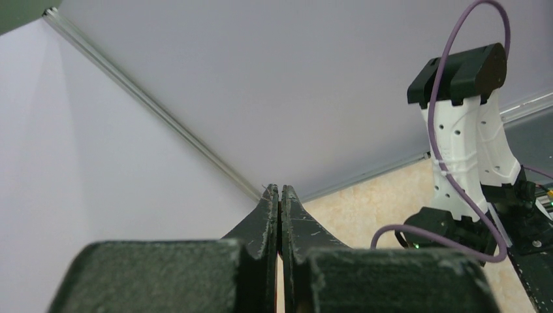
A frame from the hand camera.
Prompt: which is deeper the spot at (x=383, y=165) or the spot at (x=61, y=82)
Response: The spot at (x=383, y=165)

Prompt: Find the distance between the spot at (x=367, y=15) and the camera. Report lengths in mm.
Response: Roughly 662 millimeters

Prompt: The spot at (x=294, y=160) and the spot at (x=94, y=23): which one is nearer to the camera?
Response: The spot at (x=94, y=23)

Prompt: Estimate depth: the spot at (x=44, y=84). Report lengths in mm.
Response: Roughly 692 millimeters

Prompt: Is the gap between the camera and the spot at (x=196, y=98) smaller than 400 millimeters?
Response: No

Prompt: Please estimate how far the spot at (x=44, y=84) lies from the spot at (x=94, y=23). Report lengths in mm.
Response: Roughly 217 millimeters

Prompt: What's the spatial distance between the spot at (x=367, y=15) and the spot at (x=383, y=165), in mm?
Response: Roughly 483 millimeters

